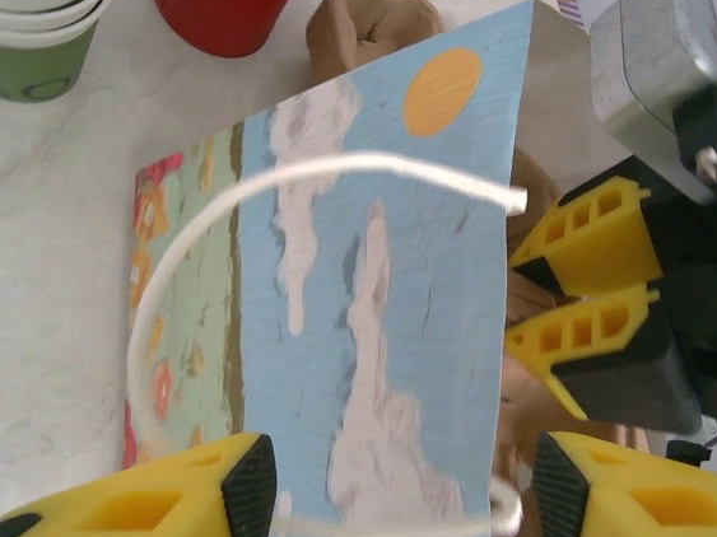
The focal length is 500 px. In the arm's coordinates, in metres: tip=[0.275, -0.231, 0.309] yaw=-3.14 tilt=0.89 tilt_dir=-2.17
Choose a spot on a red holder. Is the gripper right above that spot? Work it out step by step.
Red holder: pixel (222, 6)
Going straight down, the gripper lands at: (146, 411)
Error right in the picture ~ 0.007 m
Error up in the picture ~ 0.266 m
Picture right, in the arm's axes = (cos(yaw), sin(yaw)) = (cos(-3.14), sin(-3.14)) = (-1.000, -0.002)
Picture up, in the arm's axes = (-sin(yaw), cos(yaw)) = (0.002, -1.000)
Move = error right * picture right + error up * picture up = 0.007 * (-1.000, -0.002) + 0.266 * (0.002, -1.000) = (-0.006, -0.266) m
New position = tip + move = (0.275, -0.231) + (-0.006, -0.266) = (0.269, -0.497) m
Distance to move = sqrt((-0.006)**2 + (-0.266)**2) = 0.266 m
Lined up (within 0.02 m)? 0.266 >= 0.02, so no
